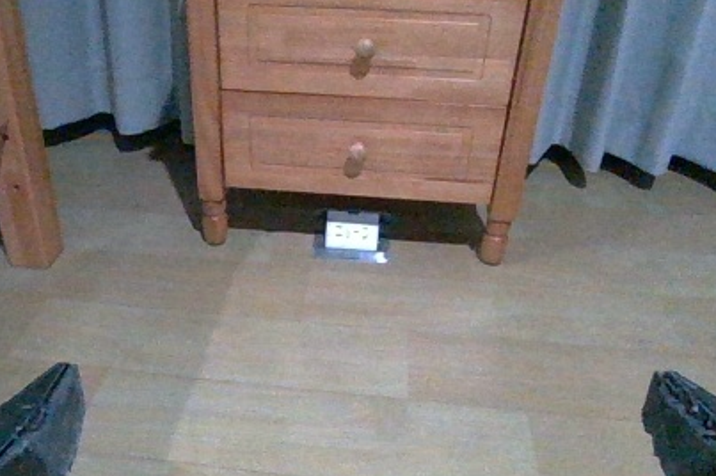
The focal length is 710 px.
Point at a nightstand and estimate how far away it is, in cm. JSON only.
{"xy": [375, 18], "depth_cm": 85.5}
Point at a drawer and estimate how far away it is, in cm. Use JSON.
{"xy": [311, 36], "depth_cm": 87.6}
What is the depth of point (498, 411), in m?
0.804
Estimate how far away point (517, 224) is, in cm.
115.1
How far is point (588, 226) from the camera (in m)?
1.145
